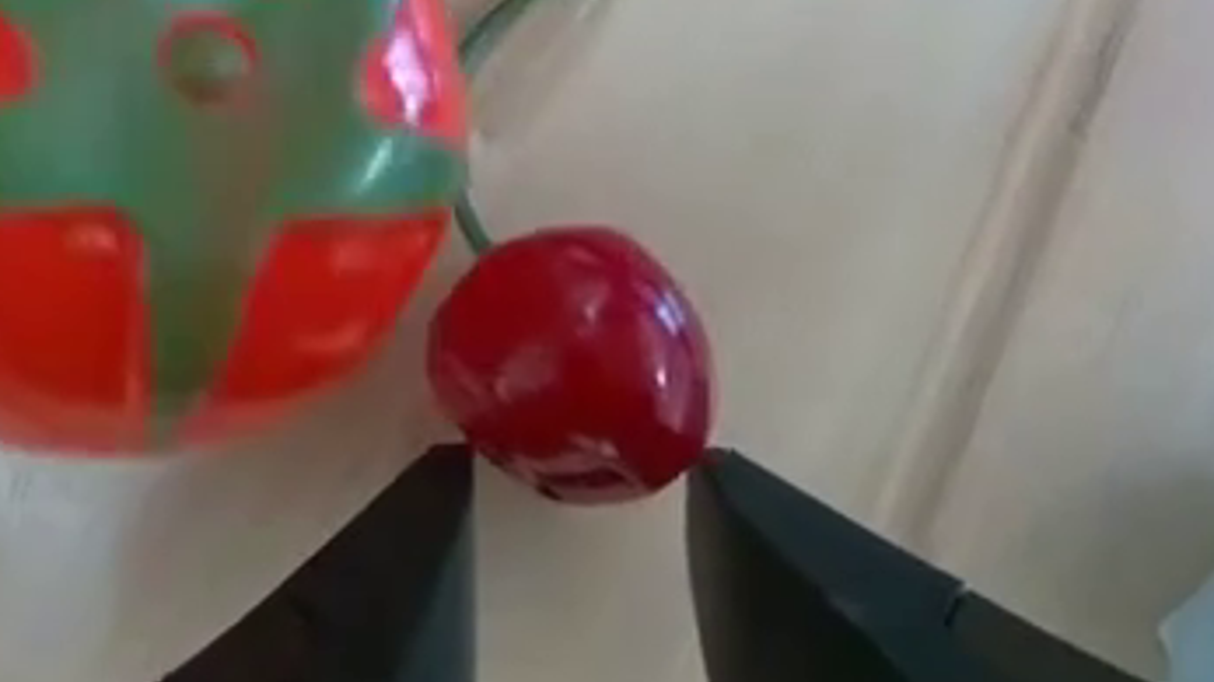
Treating the picture as a map oriented with south at the top, which is further south: the red tomato at [71, 68] or the small red cherry at [575, 361]?
Answer:
the red tomato
Which way should I push the small red cherry at [575, 361] to get it farther from the red tomato at [71, 68]: left or right, from the camera's view?
Answer:
right
